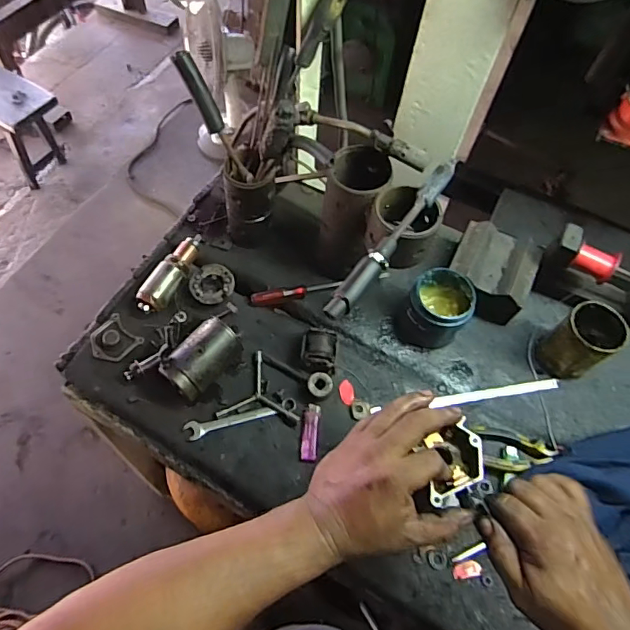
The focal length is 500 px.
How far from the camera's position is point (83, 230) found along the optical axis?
2046 millimetres

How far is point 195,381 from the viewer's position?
72.4 cm

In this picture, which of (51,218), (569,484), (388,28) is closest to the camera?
(569,484)

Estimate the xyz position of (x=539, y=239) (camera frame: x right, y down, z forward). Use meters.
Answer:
(0.506, -0.184, 1.177)

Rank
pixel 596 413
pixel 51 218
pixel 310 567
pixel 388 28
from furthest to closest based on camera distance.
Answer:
1. pixel 51 218
2. pixel 388 28
3. pixel 596 413
4. pixel 310 567

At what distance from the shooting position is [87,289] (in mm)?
1786

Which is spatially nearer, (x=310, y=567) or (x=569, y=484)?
(x=310, y=567)

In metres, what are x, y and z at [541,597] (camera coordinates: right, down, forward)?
(0.176, 0.220, 0.438)

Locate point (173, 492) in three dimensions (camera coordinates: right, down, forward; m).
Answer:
(-0.296, 0.355, 1.040)

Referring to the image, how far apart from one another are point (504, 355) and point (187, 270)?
53.5 cm

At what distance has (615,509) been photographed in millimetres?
696

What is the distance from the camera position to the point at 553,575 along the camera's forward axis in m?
0.434

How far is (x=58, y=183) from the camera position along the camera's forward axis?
2354 mm

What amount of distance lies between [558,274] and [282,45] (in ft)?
1.824

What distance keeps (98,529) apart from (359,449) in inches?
49.67

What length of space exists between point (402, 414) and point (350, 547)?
12.4cm

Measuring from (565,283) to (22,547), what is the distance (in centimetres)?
152.2

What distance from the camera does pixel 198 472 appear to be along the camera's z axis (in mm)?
746

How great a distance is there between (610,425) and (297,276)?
0.522m

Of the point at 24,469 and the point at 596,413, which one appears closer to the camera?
the point at 596,413

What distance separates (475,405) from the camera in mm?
783

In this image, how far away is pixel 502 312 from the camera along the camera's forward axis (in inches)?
33.96

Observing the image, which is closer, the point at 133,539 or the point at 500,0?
the point at 500,0
